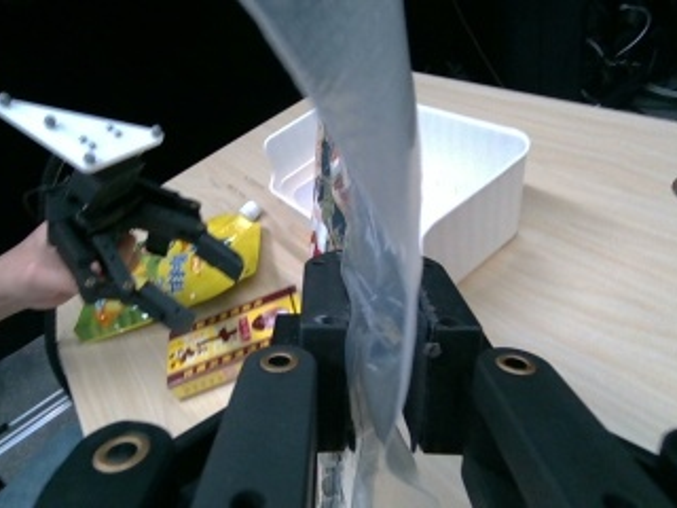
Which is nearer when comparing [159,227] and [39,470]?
[159,227]

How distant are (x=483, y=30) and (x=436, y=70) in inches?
7.48

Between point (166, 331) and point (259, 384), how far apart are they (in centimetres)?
40.9

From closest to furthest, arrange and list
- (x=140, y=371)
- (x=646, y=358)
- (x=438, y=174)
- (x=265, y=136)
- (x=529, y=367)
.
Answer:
(x=529, y=367) → (x=646, y=358) → (x=140, y=371) → (x=438, y=174) → (x=265, y=136)

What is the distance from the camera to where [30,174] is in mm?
1075

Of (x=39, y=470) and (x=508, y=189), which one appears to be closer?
(x=508, y=189)

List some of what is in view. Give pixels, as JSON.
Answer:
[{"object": "plastic film", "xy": [373, 263]}]

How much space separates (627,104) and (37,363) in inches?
84.08

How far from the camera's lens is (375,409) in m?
0.078

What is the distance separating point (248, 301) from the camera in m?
0.438

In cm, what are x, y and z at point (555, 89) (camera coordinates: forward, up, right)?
(142.3, 50.2, 66.2)

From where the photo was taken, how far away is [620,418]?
0.276m

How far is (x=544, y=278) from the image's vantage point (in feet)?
1.194

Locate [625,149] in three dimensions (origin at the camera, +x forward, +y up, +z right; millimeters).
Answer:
(450, 101, 276)

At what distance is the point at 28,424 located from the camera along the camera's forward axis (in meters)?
1.260

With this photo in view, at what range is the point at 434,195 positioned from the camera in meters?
0.461

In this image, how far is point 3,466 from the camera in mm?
1189
